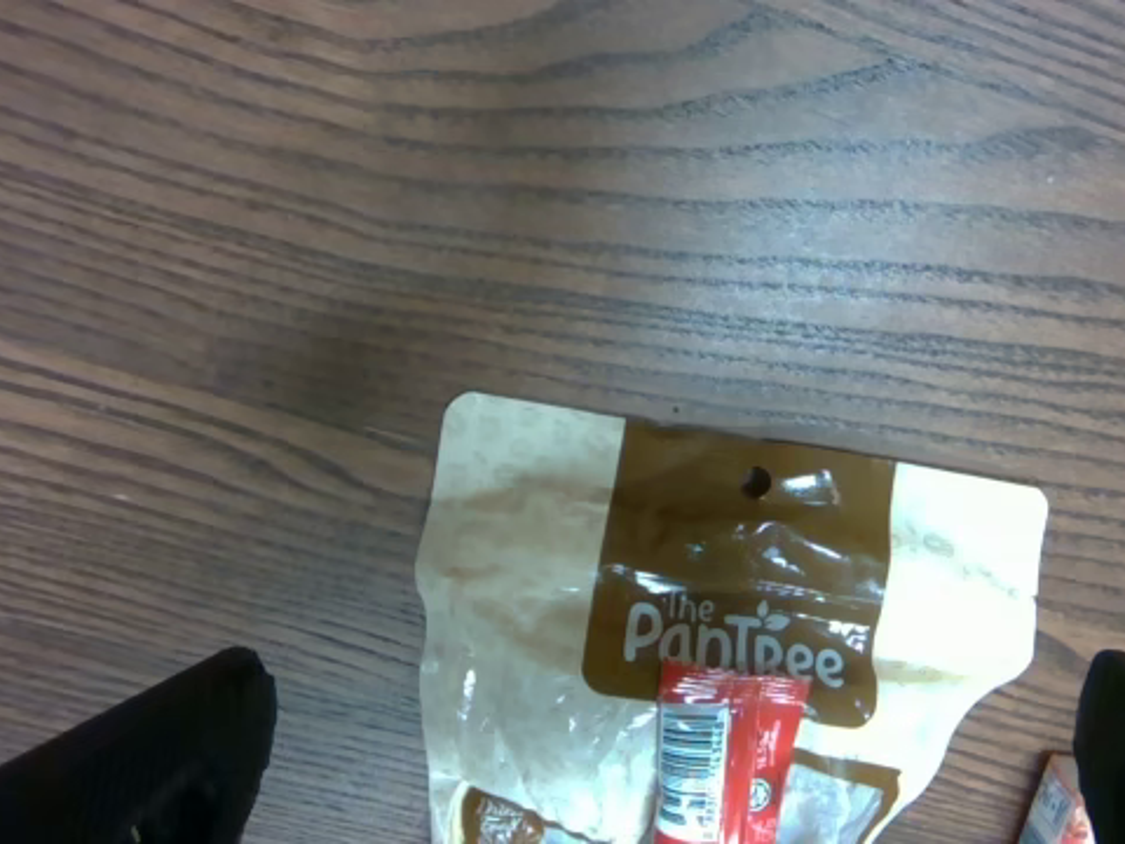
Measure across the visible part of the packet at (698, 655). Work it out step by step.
Physical span ≈ 13.8 cm
Opposite edges: (427, 613), (975, 699)
Span in the image = √((975 − 427)² + (699 − 613)²) = 555 px
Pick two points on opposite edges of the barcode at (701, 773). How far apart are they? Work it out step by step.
Physical span ≈ 1.4 cm
Opposite edges: (660, 772), (724, 774)
Span in the image = √((724 − 660)² + (774 − 772)²) = 64 px
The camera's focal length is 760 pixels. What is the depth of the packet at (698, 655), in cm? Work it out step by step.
Depth = focal length × physical span / span in the image = 760 × 13.8 / 555 = 18.9 cm
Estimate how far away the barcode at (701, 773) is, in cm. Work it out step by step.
Depth = focal length × physical span / span in the image = 760 × 1.4 / 64 = 16.6 cm
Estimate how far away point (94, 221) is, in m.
0.17
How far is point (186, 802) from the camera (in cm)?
7.7
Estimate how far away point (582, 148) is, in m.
0.18
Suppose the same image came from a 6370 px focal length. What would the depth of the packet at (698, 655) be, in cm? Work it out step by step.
Depth = focal length × physical span / span in the image = 6370 × 13.8 / 555 = 158.4 cm
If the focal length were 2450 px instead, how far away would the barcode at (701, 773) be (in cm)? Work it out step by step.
Depth = focal length × physical span / span in the image = 2450 × 1.4 / 64 = 53.6 cm
